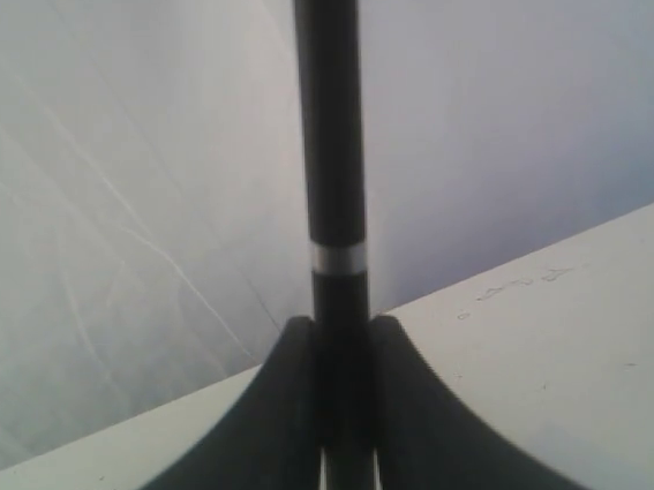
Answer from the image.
Is the spot at (328, 119) more than 130 mm from where the picture was taken? True or false?
Answer: false
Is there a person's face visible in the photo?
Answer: No, there is no face in the photo.
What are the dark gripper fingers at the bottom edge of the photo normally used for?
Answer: They are used for grasping and holding objects.
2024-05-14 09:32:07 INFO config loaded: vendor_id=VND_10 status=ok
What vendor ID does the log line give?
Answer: VND_10
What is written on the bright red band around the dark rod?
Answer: The band around the rod is silvery grey, not bright red, and no writing can be seen on it.
